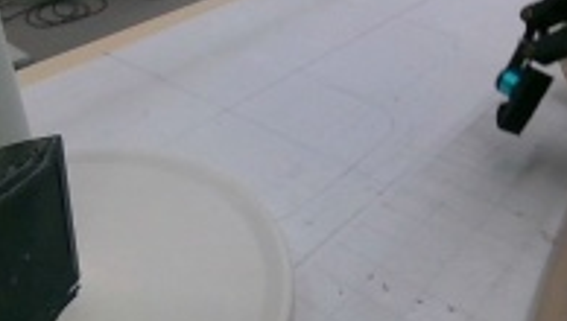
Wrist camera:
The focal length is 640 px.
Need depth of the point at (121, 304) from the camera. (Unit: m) 0.273
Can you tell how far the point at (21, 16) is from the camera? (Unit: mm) 2114
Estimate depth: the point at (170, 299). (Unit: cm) 27.6
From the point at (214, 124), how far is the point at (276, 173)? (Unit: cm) 6.7
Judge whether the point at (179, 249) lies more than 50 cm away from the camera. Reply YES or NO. NO
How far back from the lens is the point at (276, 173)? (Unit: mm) 362
